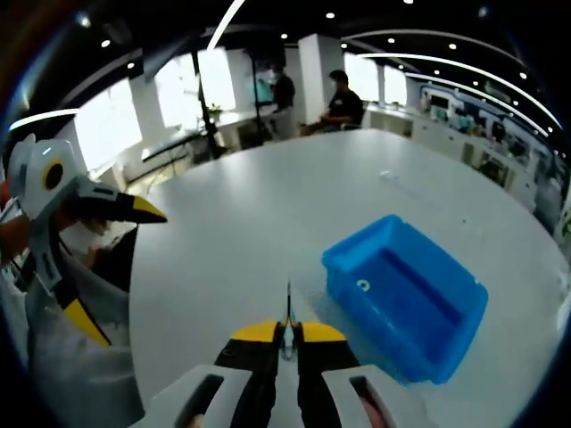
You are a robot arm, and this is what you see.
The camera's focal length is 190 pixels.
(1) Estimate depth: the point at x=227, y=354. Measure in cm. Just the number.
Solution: 6.2
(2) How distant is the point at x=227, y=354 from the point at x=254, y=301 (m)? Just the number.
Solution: 0.144
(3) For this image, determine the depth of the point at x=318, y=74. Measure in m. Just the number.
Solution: 2.506
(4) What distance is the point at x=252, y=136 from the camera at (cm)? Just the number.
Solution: 225.6
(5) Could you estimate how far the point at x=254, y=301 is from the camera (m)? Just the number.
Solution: 0.201
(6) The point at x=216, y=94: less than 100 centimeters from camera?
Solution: No.
